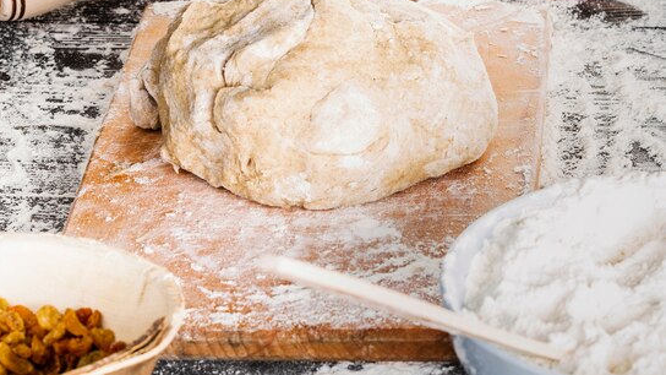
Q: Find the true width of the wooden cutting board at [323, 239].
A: 22.8 cm
